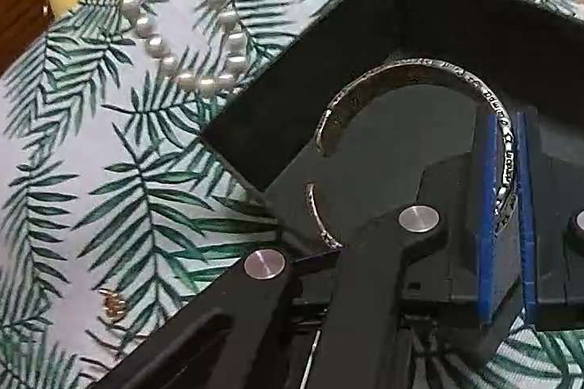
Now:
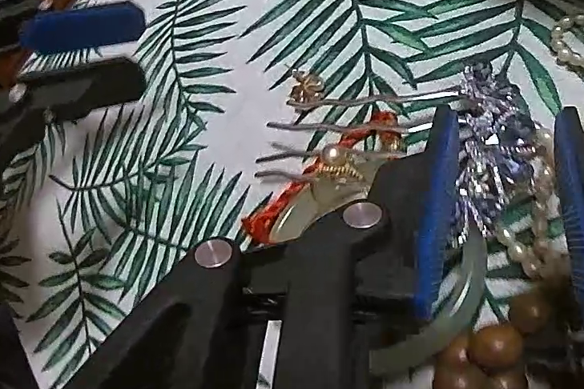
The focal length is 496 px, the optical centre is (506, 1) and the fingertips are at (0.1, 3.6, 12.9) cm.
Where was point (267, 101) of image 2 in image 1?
[90, 300]
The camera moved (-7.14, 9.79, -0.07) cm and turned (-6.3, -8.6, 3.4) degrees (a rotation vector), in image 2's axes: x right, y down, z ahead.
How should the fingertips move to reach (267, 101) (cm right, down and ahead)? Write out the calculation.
Match in image 1: (90, 300)
Lens distortion: too large to triangulate
Estimated depth ~ 18.4 cm
Right of the camera ~ -9.9 cm
Down from the camera ~ 4.1 cm
Offset = (right, down, depth) - fingertips = (-9.9, 4.1, 18.4) - (0.1, 3.6, 12.9) = (-10.0, 0.5, 5.5) cm
Would the fingertips close on that exact spot? no
